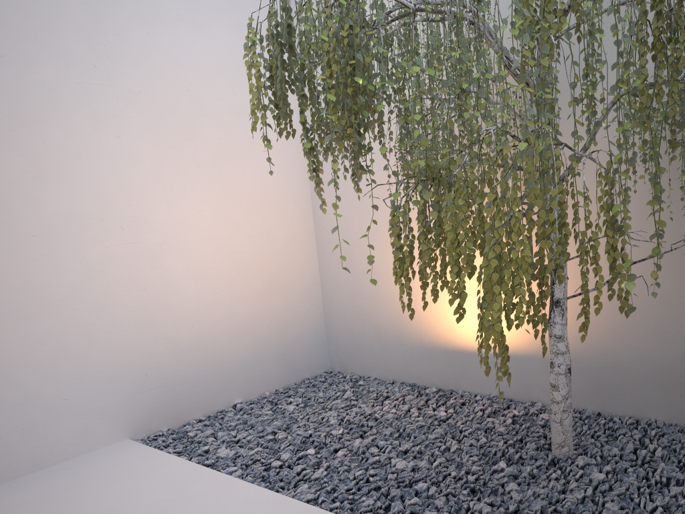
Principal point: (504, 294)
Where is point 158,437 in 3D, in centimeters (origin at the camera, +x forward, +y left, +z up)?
(336, 203, -85)

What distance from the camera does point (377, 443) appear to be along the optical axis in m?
3.04

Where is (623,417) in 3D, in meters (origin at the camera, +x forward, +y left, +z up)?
(3.15, -0.70, -0.69)

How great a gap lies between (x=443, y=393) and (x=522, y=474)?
129 cm

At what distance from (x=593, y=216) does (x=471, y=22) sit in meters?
1.22

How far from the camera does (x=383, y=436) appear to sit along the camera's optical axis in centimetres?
315

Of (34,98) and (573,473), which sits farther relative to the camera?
(34,98)

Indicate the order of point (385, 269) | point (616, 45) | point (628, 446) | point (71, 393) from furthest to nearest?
point (385, 269) → point (71, 393) → point (628, 446) → point (616, 45)

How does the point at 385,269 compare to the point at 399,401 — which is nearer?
the point at 399,401

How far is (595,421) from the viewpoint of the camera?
3.16 metres

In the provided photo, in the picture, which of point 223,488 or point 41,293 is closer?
point 223,488

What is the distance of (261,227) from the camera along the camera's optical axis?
3.94 metres

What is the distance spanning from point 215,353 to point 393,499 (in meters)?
1.96

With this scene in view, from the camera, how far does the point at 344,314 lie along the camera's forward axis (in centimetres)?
430

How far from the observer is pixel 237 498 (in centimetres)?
249

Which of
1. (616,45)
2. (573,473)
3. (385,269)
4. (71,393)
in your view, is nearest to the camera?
(616,45)

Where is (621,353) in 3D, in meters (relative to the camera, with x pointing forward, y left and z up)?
(3.09, -0.67, -0.32)

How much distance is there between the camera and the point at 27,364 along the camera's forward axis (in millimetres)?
2882

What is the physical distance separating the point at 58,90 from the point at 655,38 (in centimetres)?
307

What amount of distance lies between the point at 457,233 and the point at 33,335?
2.67 meters

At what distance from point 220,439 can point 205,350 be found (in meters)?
0.67

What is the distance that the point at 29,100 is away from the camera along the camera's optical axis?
2.84 meters

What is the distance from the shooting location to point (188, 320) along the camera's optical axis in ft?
11.6
